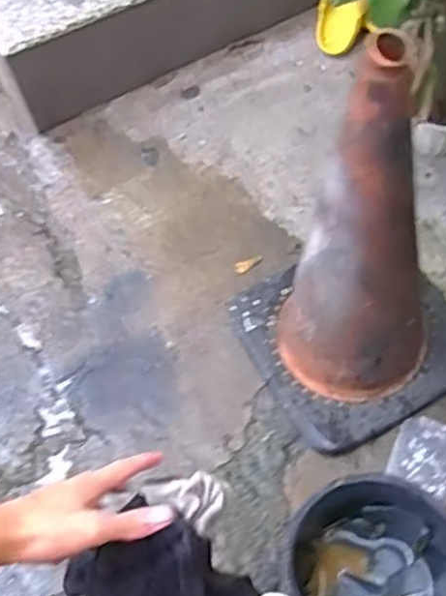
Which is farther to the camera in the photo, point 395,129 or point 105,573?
point 395,129

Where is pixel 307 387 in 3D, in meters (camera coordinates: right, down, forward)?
(0.164, 0.175, 1.378)

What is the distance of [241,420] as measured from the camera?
4.558ft

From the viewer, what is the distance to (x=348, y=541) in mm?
1212

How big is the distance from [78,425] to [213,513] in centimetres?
83.3

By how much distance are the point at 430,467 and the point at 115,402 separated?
62.0 cm

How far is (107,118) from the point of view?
5.923 feet

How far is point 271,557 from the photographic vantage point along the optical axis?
4.130 feet

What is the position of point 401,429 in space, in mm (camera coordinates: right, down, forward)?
(337, 250, 1332)

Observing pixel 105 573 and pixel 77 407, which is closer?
pixel 105 573

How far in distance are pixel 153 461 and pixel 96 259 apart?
1053mm

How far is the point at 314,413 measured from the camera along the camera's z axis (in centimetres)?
136.1

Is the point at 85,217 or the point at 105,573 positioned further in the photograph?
the point at 85,217

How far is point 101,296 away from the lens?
5.178 feet

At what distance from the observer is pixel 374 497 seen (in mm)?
1124

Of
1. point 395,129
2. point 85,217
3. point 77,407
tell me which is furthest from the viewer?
point 85,217

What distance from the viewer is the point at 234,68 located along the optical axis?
1.841 m

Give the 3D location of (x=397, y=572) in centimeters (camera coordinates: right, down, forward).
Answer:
(29.4, 46.4, 117.3)

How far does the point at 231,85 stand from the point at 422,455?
3.405 ft

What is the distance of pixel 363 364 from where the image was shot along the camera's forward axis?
4.125 ft

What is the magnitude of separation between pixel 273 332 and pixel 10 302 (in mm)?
584

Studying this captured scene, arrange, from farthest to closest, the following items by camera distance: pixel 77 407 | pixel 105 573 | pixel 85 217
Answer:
pixel 85 217
pixel 77 407
pixel 105 573

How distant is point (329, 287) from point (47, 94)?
93.9 centimetres
